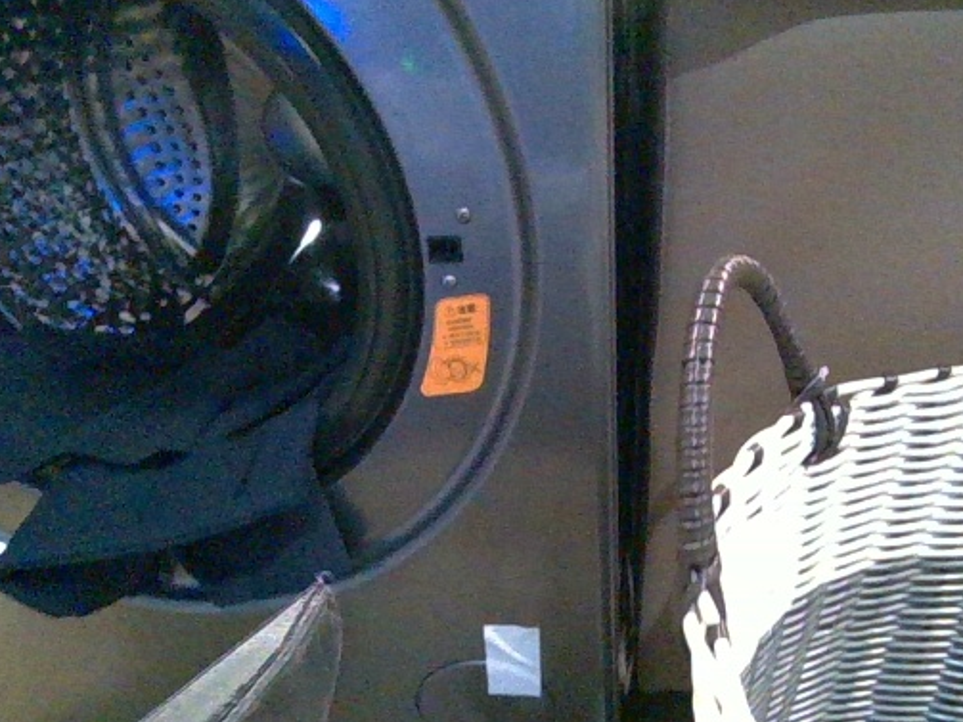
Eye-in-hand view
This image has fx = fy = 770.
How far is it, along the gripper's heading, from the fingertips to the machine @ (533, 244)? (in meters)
Approx. 0.273m
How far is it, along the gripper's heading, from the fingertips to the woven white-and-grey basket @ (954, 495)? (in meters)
Approx. 0.217m
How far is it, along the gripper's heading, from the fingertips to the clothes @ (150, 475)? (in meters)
Approx. 0.300m
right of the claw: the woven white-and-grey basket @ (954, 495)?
Yes
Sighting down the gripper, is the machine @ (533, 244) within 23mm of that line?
No
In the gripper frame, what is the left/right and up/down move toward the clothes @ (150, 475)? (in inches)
Left: 10.3in and down: 7.2in
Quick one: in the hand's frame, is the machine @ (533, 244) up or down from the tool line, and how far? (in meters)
Down: 0.035m
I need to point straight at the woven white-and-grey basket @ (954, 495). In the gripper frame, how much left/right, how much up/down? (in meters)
Right: 0.170m and down: 0.137m
